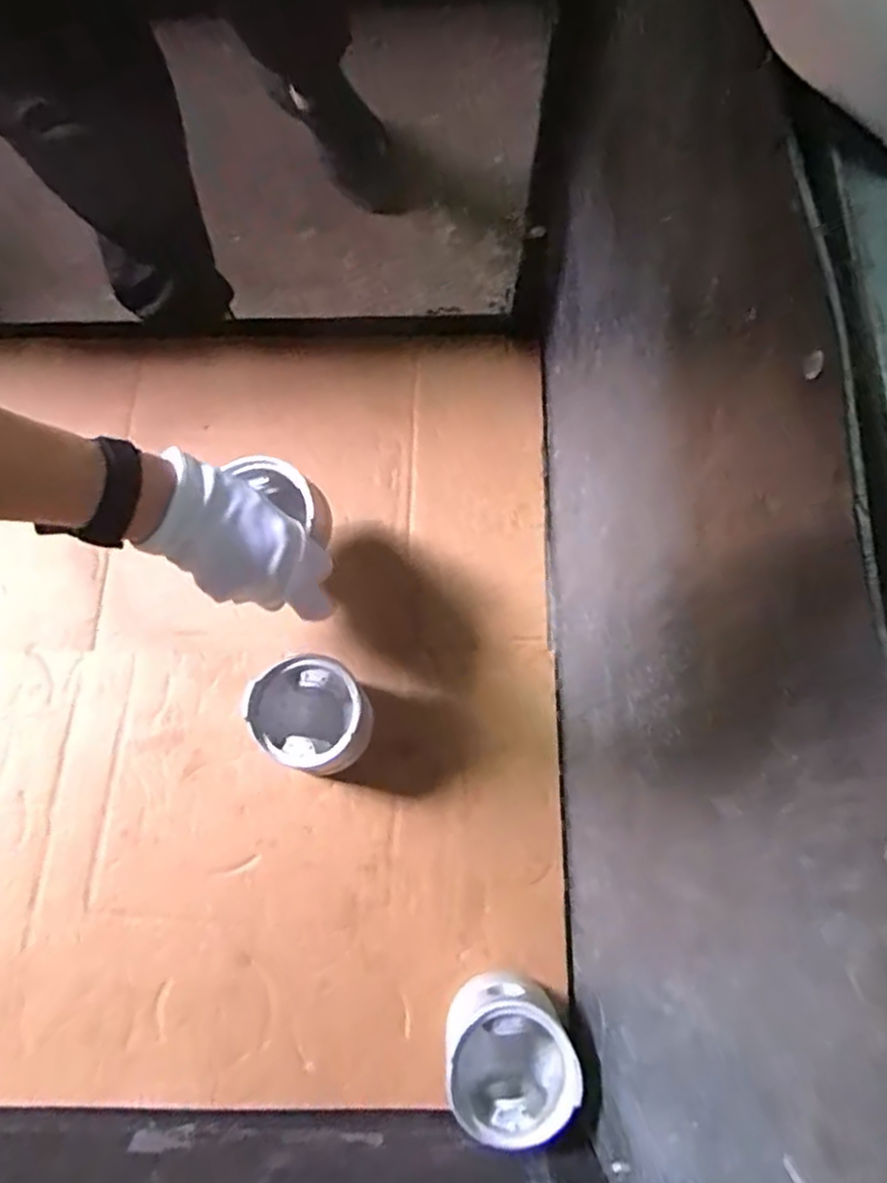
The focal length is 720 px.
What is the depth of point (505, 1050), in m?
0.471
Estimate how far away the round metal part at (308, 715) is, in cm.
57.8
